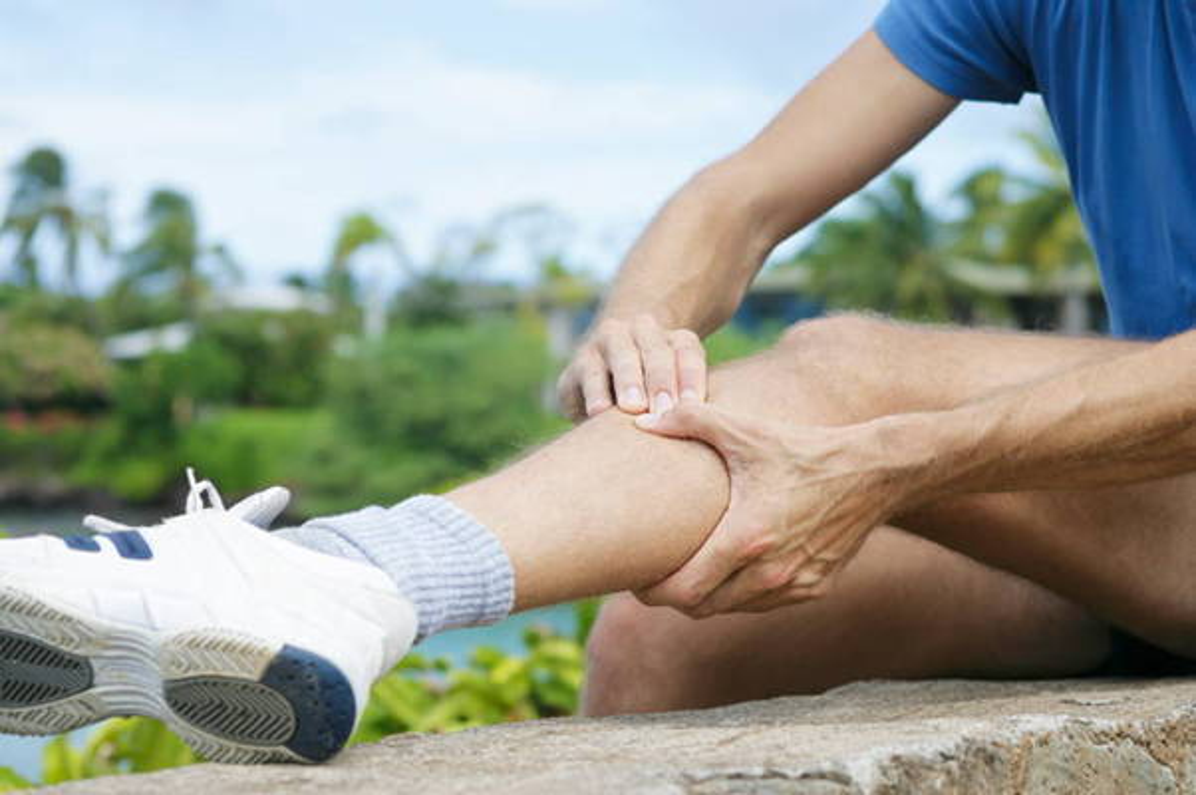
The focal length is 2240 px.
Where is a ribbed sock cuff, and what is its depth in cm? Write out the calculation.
Pixel: (432, 559)
Edge pixels: (312, 519), (513, 605)
Size in pixels = √((513 − 312)² + (605 − 519)²) = 219 px
True size ≈ 14.0 cm
Depth = focal length × true size ÷ size in pixels = 2240 × 14.0 ÷ 219 = 143.2 cm
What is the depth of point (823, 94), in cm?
196.3
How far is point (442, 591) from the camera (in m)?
1.432
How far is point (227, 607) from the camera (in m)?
1.351
